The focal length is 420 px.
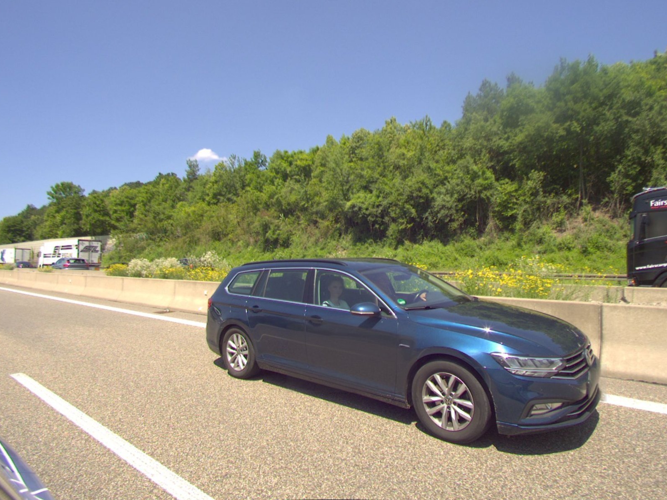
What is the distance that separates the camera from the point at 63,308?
13.0 metres

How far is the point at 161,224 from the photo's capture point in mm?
75386

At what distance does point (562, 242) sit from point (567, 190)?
600 centimetres

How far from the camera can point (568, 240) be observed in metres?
29.3

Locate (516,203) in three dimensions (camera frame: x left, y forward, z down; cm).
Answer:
(-1484, 3366, -368)

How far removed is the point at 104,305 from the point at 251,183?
5394 cm

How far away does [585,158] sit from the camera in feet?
106

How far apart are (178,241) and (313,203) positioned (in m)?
27.0

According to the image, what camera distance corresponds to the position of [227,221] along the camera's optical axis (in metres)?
58.9

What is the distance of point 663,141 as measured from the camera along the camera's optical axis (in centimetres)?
2818

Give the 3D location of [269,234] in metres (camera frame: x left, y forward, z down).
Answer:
(7.65, 50.18, -1.83)

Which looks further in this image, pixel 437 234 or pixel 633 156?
pixel 437 234

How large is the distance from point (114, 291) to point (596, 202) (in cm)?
3423

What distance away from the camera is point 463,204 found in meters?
34.5

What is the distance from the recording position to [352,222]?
4653cm

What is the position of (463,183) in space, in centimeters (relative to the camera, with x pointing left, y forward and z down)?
(-1078, 3433, -532)

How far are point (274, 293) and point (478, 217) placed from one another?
31757 mm

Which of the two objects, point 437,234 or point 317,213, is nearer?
point 437,234

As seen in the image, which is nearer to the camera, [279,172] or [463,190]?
[463,190]

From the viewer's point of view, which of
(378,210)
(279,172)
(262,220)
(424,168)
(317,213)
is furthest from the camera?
(279,172)

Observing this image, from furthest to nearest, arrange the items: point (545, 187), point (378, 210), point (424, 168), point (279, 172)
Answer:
point (279, 172)
point (378, 210)
point (424, 168)
point (545, 187)

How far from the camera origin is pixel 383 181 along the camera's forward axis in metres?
41.0

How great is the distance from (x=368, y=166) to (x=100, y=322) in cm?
3595
